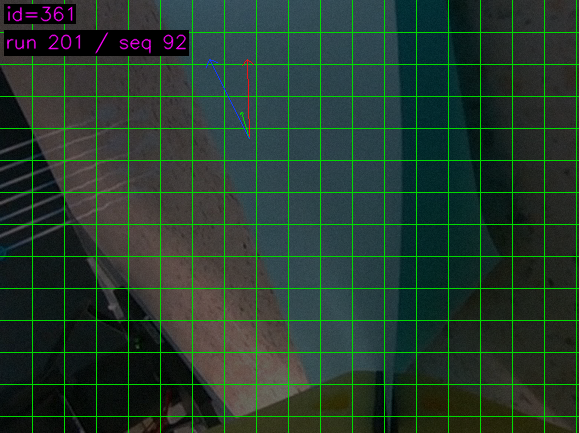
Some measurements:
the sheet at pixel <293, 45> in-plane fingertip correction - Left 0.6 inches, up 2.0 inches.
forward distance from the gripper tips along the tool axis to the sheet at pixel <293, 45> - 1.1 inches.
